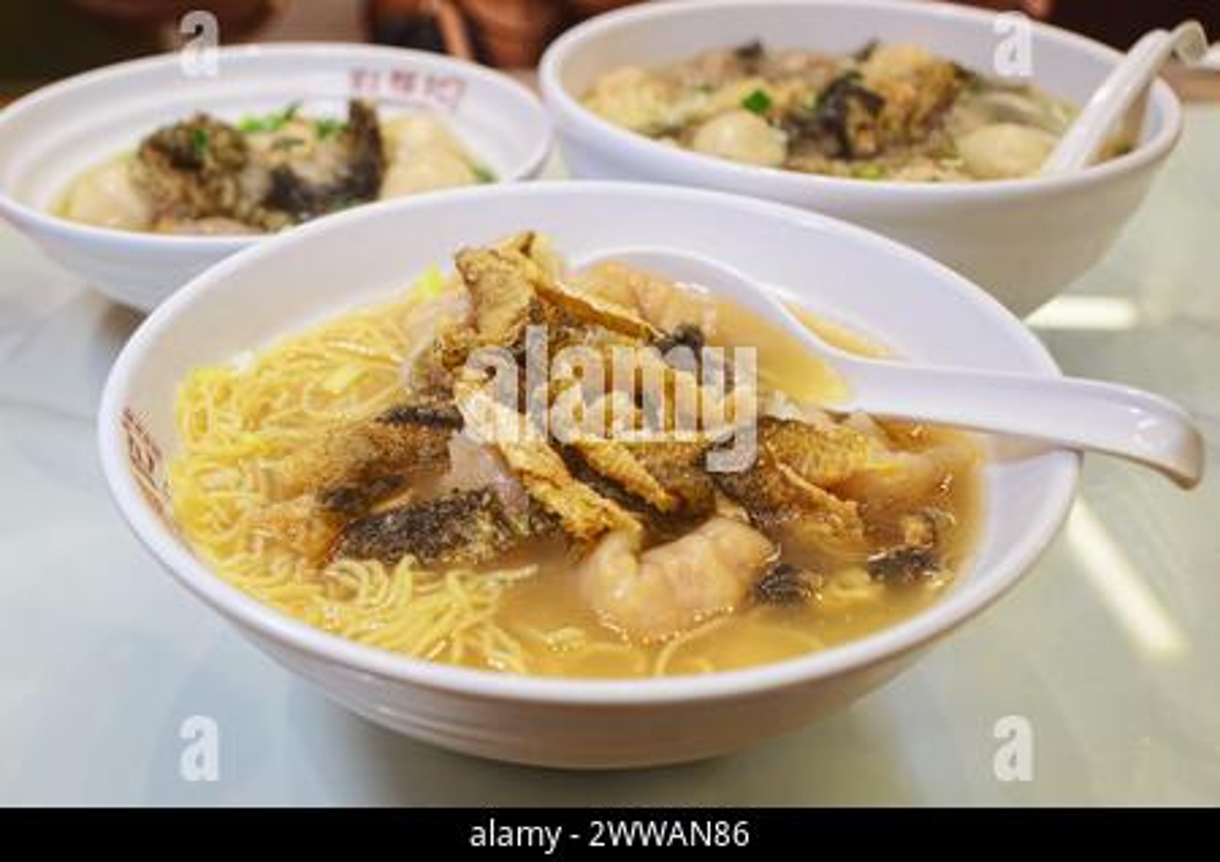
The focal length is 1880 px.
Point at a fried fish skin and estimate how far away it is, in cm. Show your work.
Pixel: (435, 532)
Opposite edges: (337, 543), (519, 524)
Size in pixels = √((519 - 337)² + (543 - 524)²) = 183 px
Physical size ≈ 3.7 cm
Depth = focal length × physical size / size in pixels = 1880 × 3.7 / 183 = 38.0 cm
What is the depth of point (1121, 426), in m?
0.359
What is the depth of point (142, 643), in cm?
40.7
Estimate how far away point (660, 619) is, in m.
0.367
